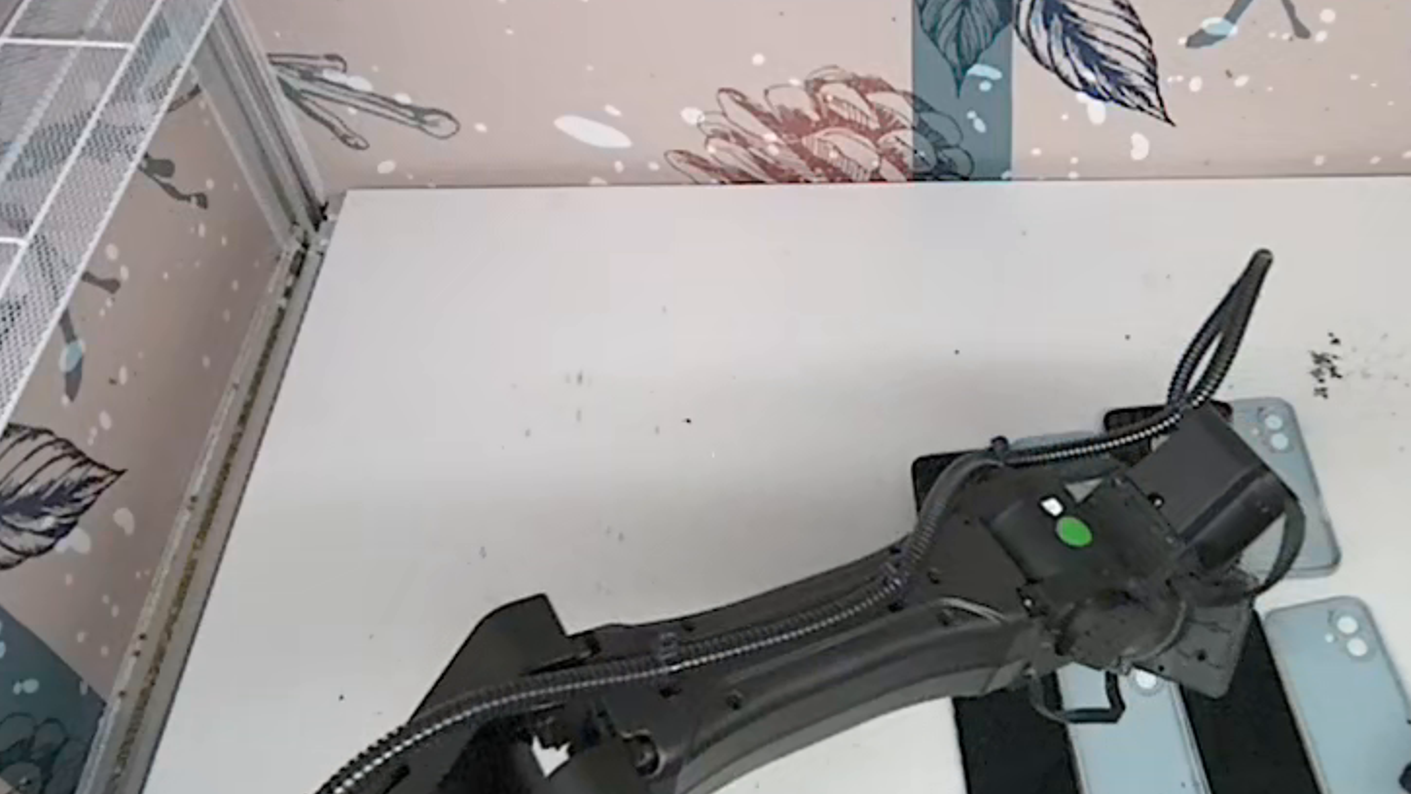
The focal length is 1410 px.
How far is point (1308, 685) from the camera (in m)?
0.954
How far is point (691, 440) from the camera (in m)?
1.092
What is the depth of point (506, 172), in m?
1.297
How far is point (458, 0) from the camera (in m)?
1.142
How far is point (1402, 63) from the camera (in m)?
1.210
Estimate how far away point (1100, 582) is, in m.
0.576
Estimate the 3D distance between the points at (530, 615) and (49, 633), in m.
0.627
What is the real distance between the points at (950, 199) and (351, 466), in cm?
54.7
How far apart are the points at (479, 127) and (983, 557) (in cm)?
82.8
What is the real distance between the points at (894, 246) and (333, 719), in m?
0.573
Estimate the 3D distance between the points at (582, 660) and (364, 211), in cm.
86.9
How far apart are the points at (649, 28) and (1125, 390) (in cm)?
48.9
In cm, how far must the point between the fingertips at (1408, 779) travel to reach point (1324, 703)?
7.7
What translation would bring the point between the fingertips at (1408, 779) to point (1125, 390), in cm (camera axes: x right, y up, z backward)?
-14.1, 23.3, -23.4
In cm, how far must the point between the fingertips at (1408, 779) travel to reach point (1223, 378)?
38.9
